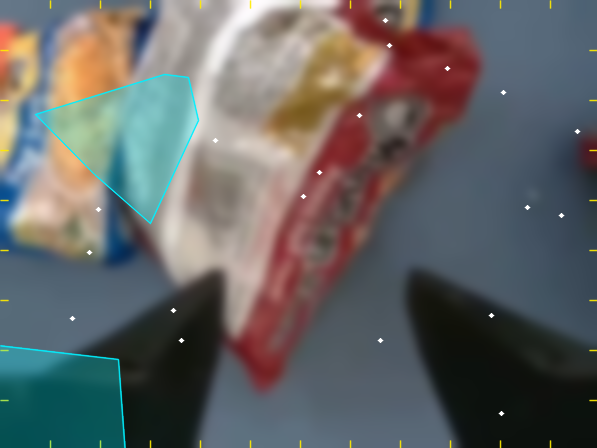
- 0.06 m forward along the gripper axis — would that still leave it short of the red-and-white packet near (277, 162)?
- no
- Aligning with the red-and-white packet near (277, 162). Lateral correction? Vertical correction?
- 0.014 m left, then 0.030 m up
